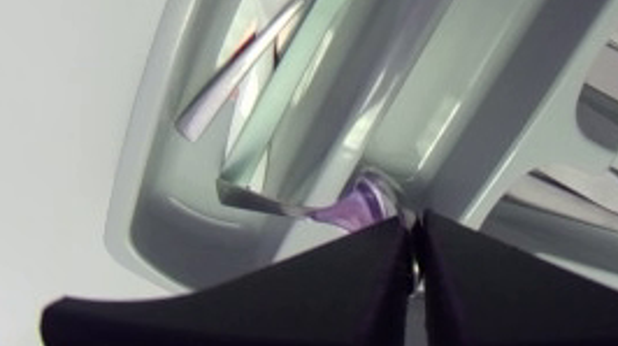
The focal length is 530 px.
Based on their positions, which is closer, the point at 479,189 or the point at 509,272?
the point at 509,272

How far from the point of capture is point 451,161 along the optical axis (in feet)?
0.629

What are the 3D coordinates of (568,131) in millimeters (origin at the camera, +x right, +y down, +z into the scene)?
(82, -12, 154)

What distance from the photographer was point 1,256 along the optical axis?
27.3cm

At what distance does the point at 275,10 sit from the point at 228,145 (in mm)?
58

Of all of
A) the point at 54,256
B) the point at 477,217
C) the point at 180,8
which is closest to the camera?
the point at 180,8

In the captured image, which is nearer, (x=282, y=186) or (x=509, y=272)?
(x=509, y=272)

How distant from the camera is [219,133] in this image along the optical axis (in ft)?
0.686

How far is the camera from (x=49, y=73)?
205mm

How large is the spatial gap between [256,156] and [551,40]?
11.9cm

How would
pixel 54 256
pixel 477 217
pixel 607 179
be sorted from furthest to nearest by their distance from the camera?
1. pixel 54 256
2. pixel 607 179
3. pixel 477 217

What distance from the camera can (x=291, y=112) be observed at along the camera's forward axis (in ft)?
0.658

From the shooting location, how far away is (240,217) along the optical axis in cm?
23.3

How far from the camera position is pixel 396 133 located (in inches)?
7.83

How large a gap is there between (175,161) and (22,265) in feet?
0.462

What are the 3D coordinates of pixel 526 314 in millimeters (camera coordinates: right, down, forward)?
(23, 16, 53)

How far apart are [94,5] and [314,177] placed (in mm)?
108

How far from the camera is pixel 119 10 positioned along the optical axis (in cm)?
18.7

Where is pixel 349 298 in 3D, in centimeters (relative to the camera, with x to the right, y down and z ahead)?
(0.5, 1.6, 6.4)

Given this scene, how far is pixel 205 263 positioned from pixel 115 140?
0.213 feet

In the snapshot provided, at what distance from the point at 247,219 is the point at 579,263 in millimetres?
152

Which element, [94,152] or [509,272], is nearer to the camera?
[509,272]

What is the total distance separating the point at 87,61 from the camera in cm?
20.1
